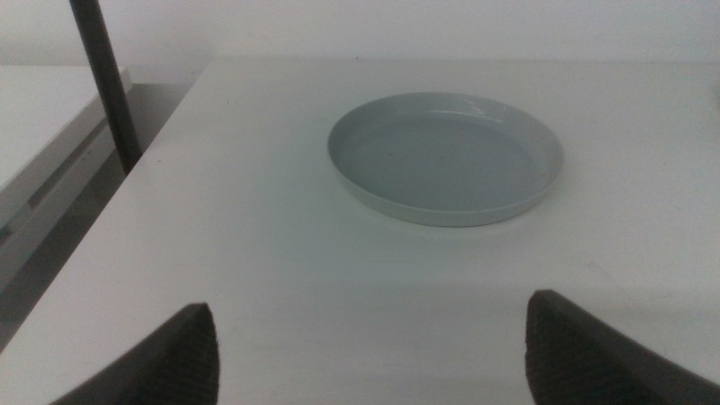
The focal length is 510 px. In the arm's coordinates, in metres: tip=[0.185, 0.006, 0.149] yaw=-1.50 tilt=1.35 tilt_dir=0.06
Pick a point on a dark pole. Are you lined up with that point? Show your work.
Dark pole: at (116, 107)
Where the gripper would land if lowered vertically: below the picture
Error right in the picture ≈ -0.199 m
Error up in the picture ≈ 0.308 m
Picture right, in the arm's axes = (cos(yaw), sin(yaw)) = (cos(-1.50), sin(-1.50)) = (0.071, -0.997)
Picture up, in the arm's axes = (-sin(yaw), cos(yaw)) = (0.997, 0.071)
Move = error right * picture right + error up * picture up = -0.199 * (0.071, -0.997) + 0.308 * (0.997, 0.071) = (0.293, 0.220) m
Target = tip + move = (0.185, 0.006) + (0.293, 0.220) = (0.478, 0.226) m
Distance to move = sqrt(0.293^2 + 0.220^2) = 0.366 m
Lined up (within 0.02 m)? 0.366 >= 0.02, so no
